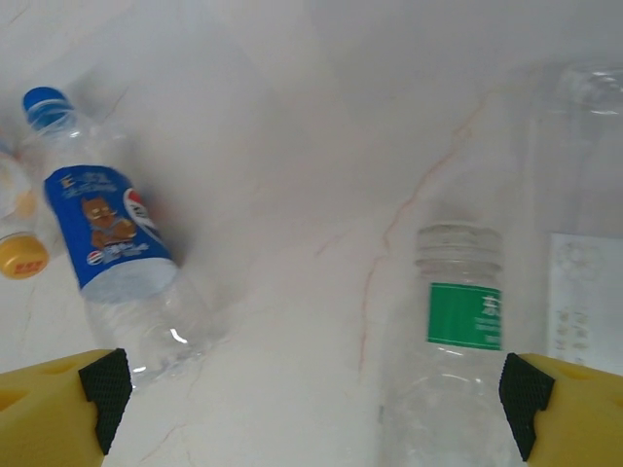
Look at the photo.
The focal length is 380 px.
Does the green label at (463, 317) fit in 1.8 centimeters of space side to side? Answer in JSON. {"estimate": false}
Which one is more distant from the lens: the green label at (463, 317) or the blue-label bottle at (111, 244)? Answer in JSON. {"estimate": "blue-label bottle"}
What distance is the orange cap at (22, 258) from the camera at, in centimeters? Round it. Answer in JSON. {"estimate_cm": 26}
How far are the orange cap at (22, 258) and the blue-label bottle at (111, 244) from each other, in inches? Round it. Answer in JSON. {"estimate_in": 4}
